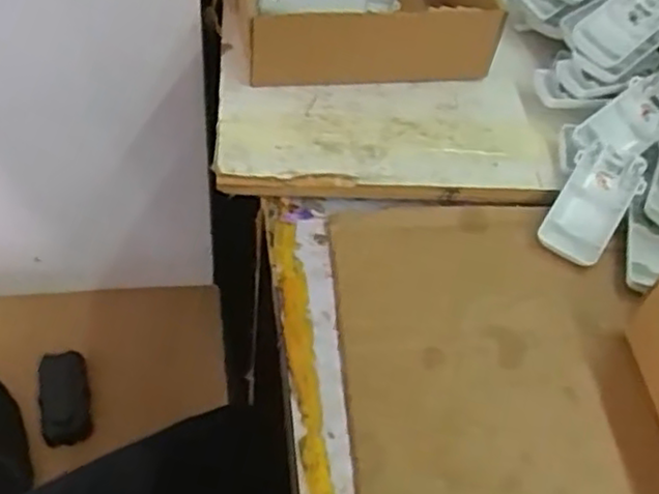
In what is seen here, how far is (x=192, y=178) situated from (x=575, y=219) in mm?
402

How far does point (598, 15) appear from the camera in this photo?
58.7cm

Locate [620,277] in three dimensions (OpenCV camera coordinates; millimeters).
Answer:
(206, 21, 514)

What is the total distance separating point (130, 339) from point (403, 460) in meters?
0.577

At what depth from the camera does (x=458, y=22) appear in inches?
22.16

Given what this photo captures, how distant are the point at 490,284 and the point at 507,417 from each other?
9.7 centimetres

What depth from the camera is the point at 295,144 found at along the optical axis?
55.0 centimetres

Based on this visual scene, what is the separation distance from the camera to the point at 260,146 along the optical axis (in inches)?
21.41

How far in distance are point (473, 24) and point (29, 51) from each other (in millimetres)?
391

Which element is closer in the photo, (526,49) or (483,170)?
(483,170)

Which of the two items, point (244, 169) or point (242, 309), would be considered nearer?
point (244, 169)

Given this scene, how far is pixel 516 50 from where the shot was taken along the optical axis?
0.659 m

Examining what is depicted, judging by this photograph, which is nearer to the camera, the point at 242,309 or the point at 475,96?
the point at 475,96

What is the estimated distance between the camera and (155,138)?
2.358ft

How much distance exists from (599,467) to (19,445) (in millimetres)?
613

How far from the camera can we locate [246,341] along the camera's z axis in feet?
3.045

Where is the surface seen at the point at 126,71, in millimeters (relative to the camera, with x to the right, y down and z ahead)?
(-183, -159, 661)

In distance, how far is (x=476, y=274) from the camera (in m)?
0.513

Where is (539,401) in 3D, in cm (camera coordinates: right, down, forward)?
(13.2, 9.7, 45.9)

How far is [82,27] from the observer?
630 mm

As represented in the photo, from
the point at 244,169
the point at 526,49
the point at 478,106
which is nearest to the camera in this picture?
the point at 244,169

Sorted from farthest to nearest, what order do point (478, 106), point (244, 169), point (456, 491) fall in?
point (478, 106) > point (244, 169) > point (456, 491)

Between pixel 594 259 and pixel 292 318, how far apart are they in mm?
217
